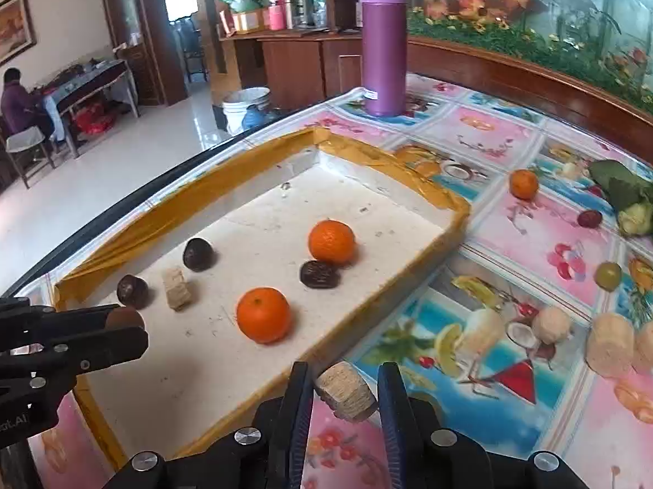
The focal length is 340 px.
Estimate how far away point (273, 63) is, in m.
1.423
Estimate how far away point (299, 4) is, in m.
1.299
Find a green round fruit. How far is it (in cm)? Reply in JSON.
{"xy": [607, 274], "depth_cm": 21.9}
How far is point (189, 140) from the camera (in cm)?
226.4
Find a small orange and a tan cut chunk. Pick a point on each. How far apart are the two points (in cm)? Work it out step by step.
Small orange: pixel (523, 184), depth: about 29.4 cm
Tan cut chunk: pixel (347, 397), depth: about 11.2 cm
Offset across the image: about 22.5 cm
Depth offset = 29.4 - 11.2 = 18.2 cm
Distance = sqrt(offset across the image^2 + depth offset^2) = sqrt(22.5^2 + 18.2^2) = 28.9 cm
